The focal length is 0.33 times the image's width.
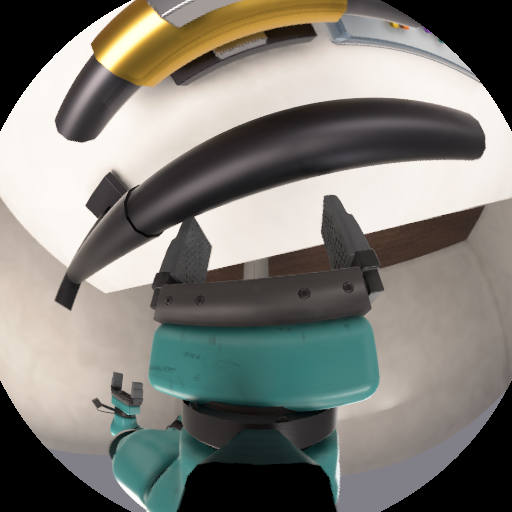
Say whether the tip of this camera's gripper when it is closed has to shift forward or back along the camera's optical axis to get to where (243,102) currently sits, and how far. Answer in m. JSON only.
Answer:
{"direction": "forward", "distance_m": 0.030}

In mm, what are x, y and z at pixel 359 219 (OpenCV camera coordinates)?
(221, -78, 314)

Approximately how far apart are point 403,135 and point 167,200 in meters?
0.102

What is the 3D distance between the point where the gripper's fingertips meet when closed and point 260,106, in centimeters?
17.3

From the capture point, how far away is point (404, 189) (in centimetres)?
23.6

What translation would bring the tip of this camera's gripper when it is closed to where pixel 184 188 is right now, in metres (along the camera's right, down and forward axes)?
(-0.033, -0.003, -0.067)

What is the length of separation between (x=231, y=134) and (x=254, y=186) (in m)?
0.023

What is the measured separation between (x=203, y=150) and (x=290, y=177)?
0.116 ft

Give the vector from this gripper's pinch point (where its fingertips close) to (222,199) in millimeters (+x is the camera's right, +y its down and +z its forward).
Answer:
(-17, 1, -61)

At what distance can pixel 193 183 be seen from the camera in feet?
0.199

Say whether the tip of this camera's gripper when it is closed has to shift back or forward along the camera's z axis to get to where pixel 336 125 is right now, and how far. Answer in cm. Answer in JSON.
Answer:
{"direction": "back", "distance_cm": 8.8}

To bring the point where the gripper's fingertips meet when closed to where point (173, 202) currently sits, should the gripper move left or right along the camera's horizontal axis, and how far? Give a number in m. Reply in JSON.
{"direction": "left", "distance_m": 0.040}

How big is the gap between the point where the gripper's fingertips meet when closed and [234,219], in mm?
210

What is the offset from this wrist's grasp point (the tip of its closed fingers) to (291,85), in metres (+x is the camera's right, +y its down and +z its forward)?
(0.041, -0.189, 0.007)

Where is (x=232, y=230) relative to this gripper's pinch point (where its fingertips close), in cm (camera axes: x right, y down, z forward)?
(-5.3, -2.8, 22.4)

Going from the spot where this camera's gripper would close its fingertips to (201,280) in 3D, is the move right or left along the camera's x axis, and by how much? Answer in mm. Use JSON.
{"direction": "left", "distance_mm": 45}

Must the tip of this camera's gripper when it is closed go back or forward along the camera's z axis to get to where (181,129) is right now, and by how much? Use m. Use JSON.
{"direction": "forward", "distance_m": 0.054}

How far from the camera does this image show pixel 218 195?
0.216 feet

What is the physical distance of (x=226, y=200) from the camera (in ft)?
0.233

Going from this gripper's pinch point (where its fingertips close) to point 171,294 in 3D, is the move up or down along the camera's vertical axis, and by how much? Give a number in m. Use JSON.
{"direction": "down", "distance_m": 0.044}
